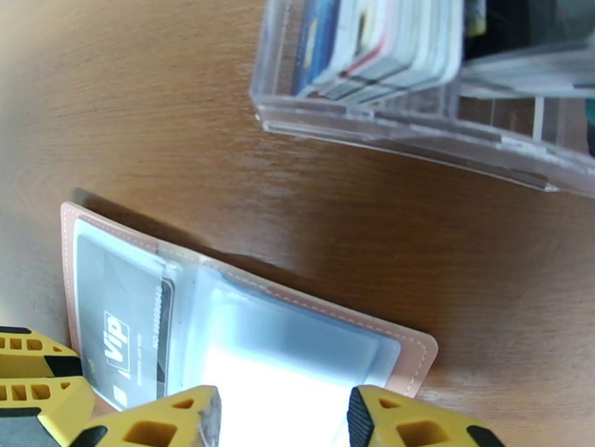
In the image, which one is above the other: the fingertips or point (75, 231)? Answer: point (75, 231)
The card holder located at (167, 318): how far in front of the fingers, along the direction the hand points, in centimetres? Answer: around 3.3 cm
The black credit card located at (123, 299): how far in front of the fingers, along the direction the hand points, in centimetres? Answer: around 4.0 cm
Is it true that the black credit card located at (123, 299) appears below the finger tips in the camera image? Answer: no
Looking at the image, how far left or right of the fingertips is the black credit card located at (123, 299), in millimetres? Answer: left by 72 mm
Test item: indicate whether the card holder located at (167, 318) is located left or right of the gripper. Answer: left
